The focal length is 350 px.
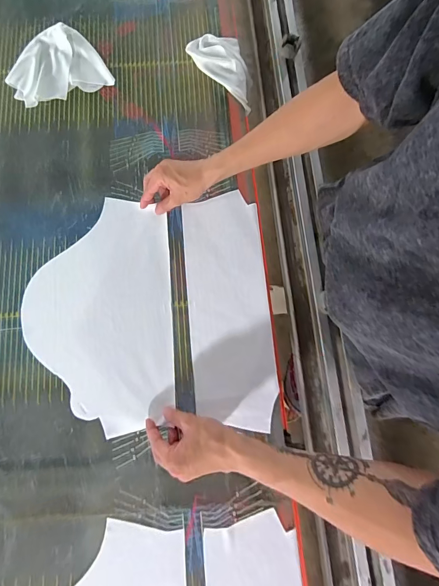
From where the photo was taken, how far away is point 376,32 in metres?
0.334

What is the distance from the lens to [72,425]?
1.957ft

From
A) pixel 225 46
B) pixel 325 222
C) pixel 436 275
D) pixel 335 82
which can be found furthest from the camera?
pixel 225 46

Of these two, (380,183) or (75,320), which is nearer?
(380,183)

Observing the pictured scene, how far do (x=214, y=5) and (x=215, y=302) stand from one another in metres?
0.638

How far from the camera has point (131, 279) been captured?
606 mm

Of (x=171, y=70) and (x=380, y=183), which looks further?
(x=171, y=70)

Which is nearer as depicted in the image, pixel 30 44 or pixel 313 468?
pixel 313 468

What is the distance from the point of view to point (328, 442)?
628 millimetres

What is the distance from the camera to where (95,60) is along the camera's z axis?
2.012 feet

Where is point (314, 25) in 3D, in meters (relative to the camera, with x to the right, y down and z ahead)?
(0.466, -1.312, 1.523)

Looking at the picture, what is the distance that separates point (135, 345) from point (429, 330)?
0.427 m

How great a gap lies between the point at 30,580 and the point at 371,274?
0.664 metres

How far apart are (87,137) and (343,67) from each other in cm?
46.6

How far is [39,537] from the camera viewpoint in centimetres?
58.1

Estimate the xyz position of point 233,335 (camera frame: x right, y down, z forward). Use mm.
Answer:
(19, 63, 623)

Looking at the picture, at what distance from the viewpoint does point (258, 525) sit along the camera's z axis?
0.613 meters

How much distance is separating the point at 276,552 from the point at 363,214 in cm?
50.7

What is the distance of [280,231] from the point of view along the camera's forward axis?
0.640 metres

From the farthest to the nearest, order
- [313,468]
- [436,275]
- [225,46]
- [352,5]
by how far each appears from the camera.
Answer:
[352,5] → [225,46] → [313,468] → [436,275]

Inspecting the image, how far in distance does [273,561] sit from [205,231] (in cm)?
49.8

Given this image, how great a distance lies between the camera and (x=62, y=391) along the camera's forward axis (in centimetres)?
59.1

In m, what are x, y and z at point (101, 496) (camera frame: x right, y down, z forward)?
(-0.192, 0.308, 0.604)
